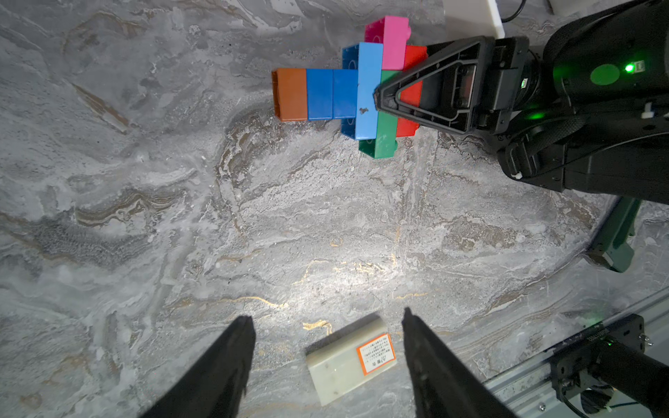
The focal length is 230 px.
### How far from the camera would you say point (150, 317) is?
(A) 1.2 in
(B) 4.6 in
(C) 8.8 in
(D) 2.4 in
(C) 8.8 in

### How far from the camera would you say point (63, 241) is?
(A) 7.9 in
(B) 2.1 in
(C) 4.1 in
(A) 7.9 in

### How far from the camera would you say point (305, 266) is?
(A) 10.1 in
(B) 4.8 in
(A) 10.1 in

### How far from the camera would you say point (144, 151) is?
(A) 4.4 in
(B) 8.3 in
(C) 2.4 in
(B) 8.3 in

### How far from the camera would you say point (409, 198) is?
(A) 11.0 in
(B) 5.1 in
(A) 11.0 in

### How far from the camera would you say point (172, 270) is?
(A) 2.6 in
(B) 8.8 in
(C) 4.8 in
(B) 8.8 in

